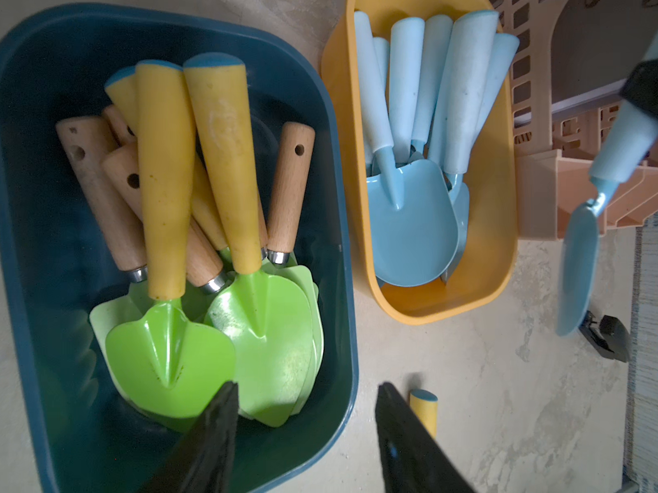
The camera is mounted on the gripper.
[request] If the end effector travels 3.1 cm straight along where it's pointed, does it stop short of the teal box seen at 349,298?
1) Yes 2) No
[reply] 1)
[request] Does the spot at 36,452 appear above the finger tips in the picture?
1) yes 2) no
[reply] 2)
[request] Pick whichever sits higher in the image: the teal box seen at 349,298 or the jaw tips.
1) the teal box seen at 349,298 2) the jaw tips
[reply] 1)
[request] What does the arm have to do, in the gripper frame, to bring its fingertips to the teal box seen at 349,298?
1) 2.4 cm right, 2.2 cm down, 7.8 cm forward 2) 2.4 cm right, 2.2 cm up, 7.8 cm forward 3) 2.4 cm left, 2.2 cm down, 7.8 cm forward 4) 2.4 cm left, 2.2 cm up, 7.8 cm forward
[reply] 1)
